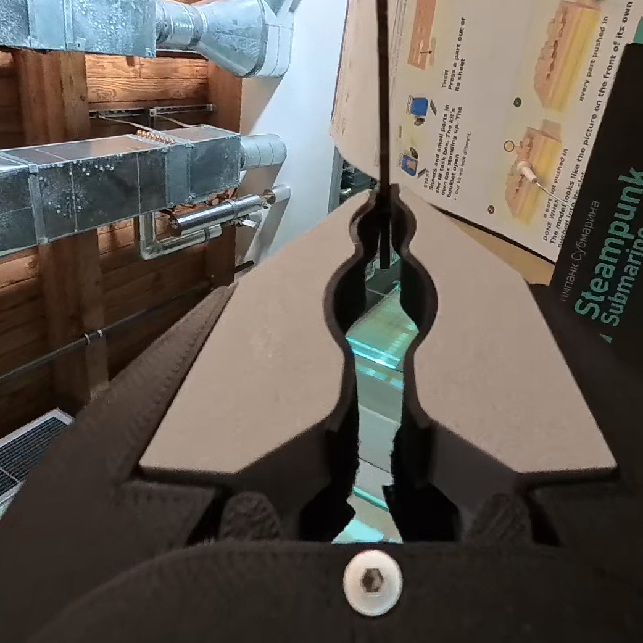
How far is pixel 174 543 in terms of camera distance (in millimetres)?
65

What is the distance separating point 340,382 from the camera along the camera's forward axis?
0.261ft

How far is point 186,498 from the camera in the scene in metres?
0.069

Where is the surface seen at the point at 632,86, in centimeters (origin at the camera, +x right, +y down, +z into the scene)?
(14.9, -11.2, 20.4)

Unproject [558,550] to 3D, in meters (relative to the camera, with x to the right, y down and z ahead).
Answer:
(0.026, 0.024, 0.055)

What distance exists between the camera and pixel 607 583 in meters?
0.052

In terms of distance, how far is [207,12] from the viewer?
7.709 feet

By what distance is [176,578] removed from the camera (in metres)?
0.058

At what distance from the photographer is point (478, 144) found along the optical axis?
0.371 meters

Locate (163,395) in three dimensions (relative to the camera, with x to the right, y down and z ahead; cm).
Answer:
(-2.3, 1.0, 8.2)

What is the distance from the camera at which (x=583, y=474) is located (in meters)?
0.064

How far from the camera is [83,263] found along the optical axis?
274.5cm
